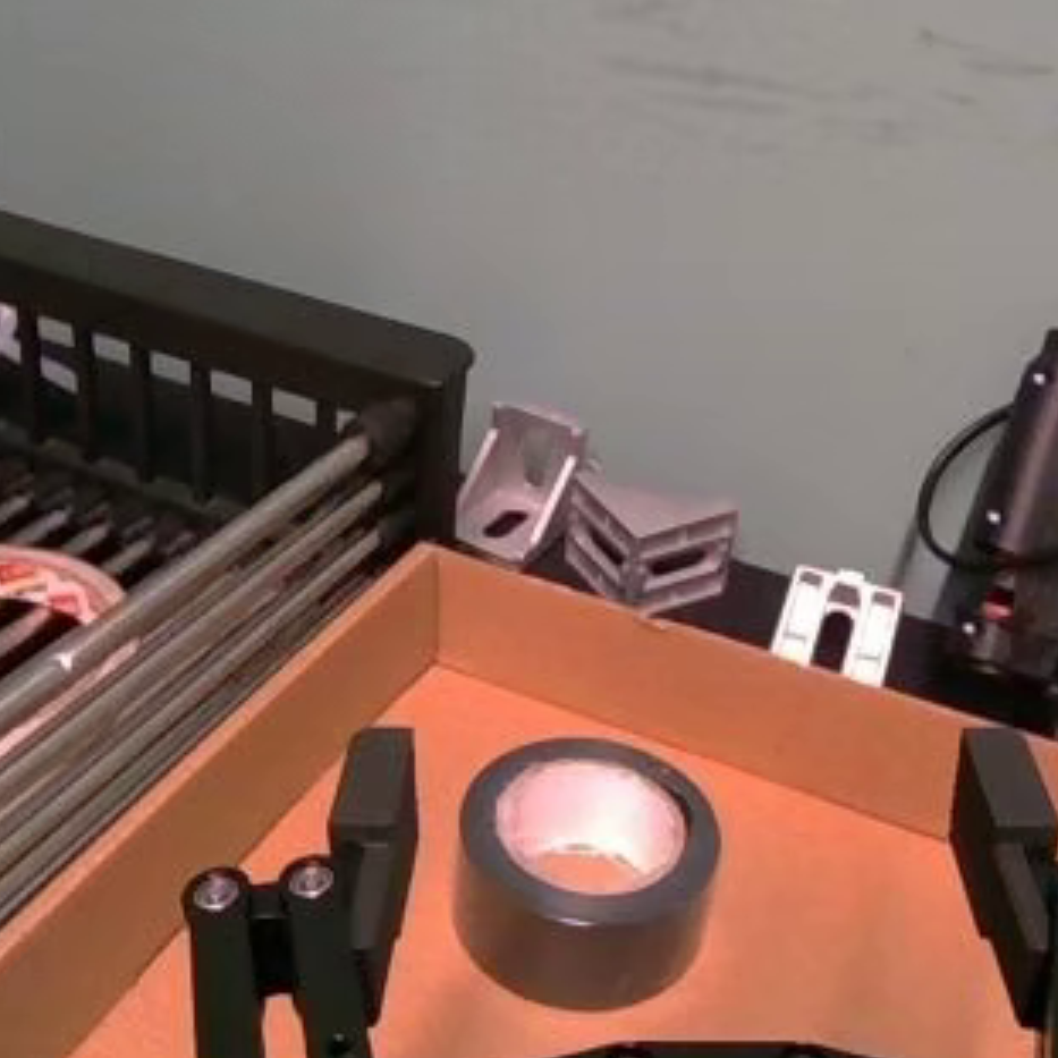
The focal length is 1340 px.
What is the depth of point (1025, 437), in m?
0.379
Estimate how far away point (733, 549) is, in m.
0.480
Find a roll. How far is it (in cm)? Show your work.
Location: (590, 848)
Endpoints: (578, 1009), (596, 741)
Span in the image = sqrt((596 - 578)^2 + (1009 - 741)^2) = 269 px
True span ≈ 6.1 cm
Distance = focal length * true span / span in the image = 1340 * 6.1 / 269 = 30.4 cm
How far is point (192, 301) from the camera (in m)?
0.402
